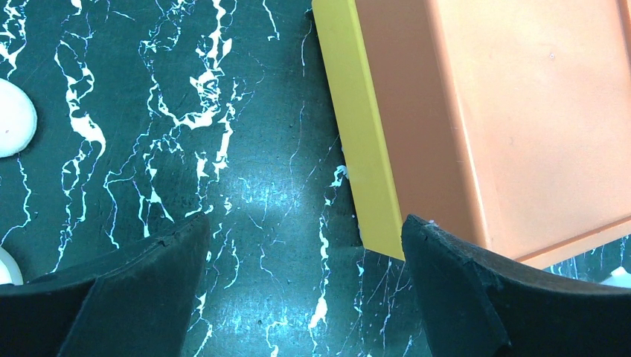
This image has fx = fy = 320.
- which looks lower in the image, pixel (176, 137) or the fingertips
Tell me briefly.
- The fingertips are lower in the image.
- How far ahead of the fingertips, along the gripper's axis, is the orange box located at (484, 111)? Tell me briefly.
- The orange box located at (484, 111): 2.1 inches.
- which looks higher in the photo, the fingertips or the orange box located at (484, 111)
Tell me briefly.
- The orange box located at (484, 111) is higher in the photo.
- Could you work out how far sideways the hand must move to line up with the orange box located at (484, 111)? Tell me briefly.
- Close to 3.7 inches right.
